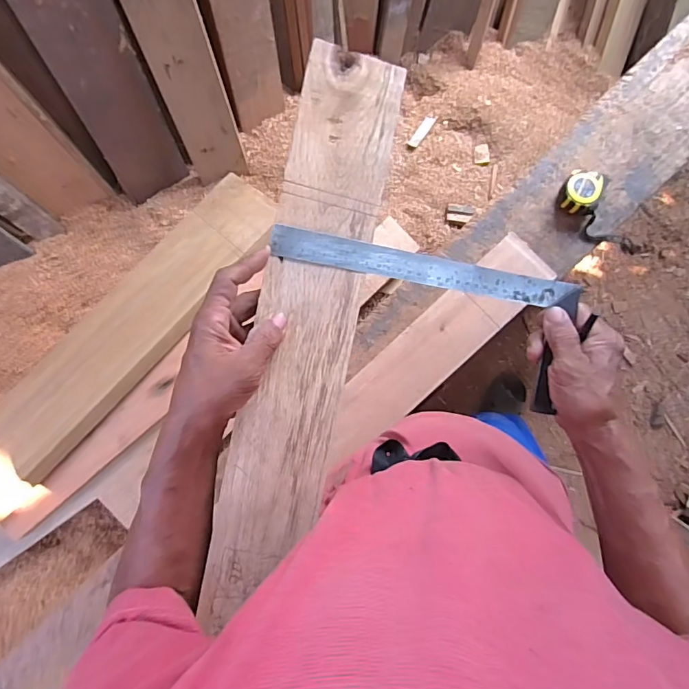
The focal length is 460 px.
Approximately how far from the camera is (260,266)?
0.39 meters

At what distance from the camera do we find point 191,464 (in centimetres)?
38.4

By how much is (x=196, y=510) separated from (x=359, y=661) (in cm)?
21.2

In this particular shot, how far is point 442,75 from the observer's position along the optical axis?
1.13m

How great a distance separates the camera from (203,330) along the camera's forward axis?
37.2cm

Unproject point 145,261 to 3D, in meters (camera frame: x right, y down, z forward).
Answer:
(-0.425, -0.178, 0.975)

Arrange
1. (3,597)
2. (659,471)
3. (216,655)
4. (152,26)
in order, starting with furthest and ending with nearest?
1. (659,471)
2. (3,597)
3. (152,26)
4. (216,655)

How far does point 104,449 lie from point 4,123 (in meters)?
0.60

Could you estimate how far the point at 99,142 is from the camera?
33.80 inches

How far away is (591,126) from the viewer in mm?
813

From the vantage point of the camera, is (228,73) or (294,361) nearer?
(294,361)

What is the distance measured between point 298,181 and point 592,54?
128.5cm

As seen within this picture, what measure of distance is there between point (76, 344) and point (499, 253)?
0.83 meters

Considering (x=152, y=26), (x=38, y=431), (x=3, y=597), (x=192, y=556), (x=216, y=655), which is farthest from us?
(x=3, y=597)

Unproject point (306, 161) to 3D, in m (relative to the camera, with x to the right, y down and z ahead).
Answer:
(-0.034, -0.163, 0.404)

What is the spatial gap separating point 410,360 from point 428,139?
0.59 m

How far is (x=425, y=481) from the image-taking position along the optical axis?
0.40 meters

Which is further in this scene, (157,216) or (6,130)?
(157,216)

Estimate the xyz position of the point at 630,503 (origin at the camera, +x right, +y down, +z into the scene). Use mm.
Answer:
(248, 137, 395)

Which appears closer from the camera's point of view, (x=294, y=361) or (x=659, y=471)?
(x=294, y=361)

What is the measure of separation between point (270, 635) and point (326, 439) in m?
0.17

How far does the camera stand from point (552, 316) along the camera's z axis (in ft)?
1.45

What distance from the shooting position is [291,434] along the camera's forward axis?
1.344 feet
